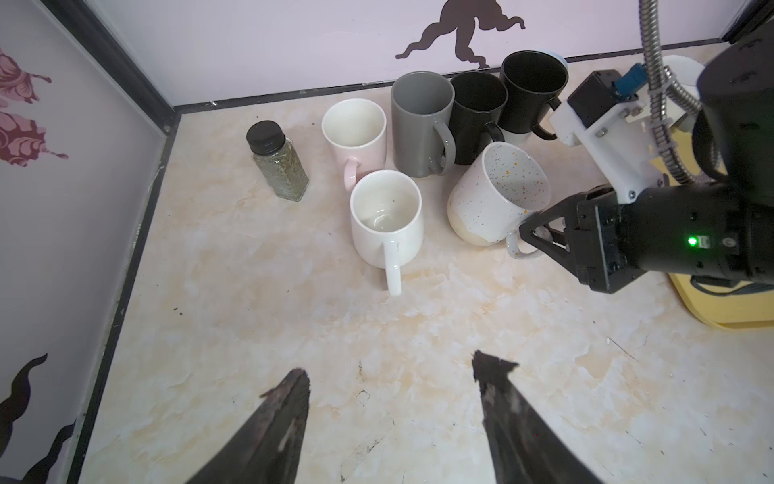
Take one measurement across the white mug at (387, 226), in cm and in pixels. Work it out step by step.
Physical size ~ 13.6 cm
Opposite edges: (383, 170), (392, 296)
Size in the image = sqrt((392 - 383)**2 + (296 - 170)**2) = 126 px
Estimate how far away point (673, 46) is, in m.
0.574
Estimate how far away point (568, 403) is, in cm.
28.7
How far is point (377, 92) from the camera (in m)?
0.514
